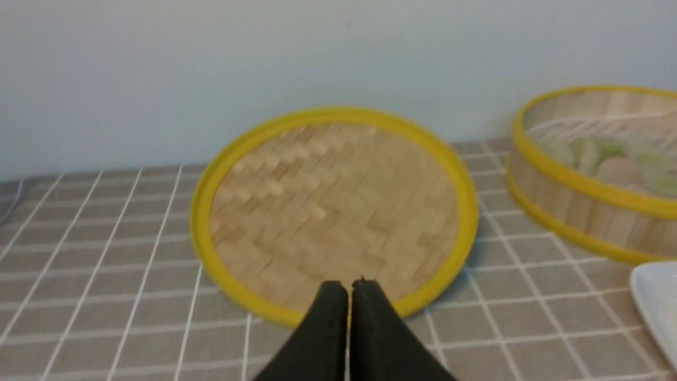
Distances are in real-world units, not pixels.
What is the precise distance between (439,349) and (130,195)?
34.7cm

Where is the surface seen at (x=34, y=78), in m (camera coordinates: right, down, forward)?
(-0.304, -0.112, 0.483)

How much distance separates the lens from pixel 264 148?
45.6cm

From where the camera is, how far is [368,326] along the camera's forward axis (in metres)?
0.092

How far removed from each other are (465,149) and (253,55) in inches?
11.06

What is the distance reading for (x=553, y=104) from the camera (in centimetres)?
57.4

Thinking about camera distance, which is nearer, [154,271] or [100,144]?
[154,271]

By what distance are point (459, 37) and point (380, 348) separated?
1.700ft

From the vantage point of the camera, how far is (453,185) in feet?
1.437

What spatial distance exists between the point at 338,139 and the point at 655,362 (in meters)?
0.312

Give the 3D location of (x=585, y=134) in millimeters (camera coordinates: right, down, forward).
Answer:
(297, -68, 578)

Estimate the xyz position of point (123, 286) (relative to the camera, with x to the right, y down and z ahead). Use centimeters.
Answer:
(-17.7, 7.9, 39.5)

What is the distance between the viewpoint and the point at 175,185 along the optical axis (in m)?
0.522

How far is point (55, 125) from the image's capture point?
0.514 m

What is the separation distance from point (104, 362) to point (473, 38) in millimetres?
481

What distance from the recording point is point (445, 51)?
549mm

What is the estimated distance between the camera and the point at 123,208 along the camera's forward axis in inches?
19.08

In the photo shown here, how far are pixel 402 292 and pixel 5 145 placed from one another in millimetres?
451

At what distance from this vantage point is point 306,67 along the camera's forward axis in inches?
20.77

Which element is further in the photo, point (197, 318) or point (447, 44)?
point (447, 44)

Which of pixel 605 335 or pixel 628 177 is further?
pixel 628 177
